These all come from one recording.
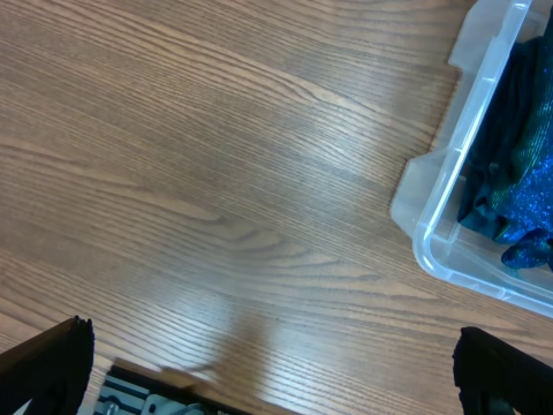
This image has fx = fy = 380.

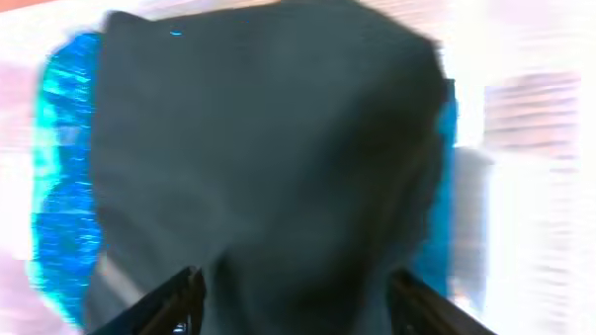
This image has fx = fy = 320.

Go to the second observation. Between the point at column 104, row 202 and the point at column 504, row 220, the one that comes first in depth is the point at column 104, row 202.
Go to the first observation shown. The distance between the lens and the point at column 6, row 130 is 38.9 centimetres.
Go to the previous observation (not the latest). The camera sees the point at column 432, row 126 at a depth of 38.8 centimetres.
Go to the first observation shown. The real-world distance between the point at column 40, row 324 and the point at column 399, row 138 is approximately 44.5 centimetres.
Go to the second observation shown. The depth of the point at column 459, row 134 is 23.9 centimetres.
